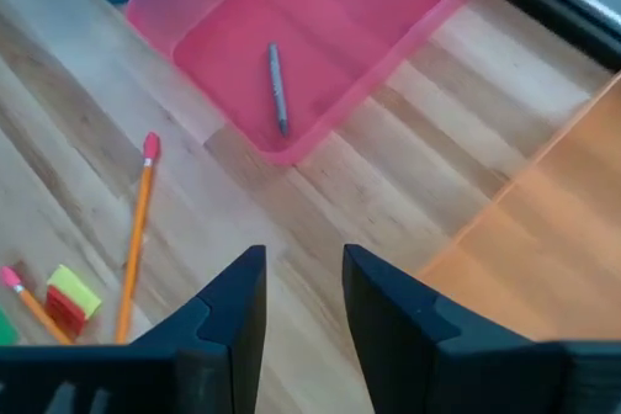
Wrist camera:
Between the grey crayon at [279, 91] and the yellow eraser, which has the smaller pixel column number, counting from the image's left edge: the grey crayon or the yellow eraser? The yellow eraser
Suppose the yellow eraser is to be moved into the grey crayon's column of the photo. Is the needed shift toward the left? No
